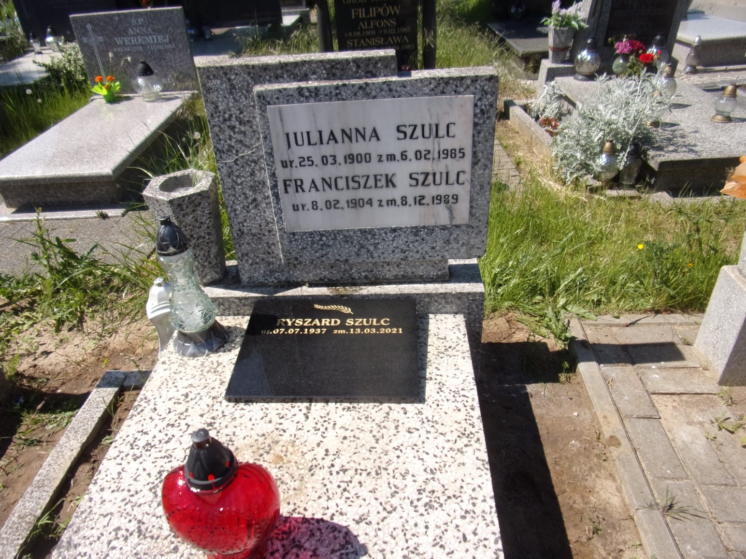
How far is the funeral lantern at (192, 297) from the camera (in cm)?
129.5
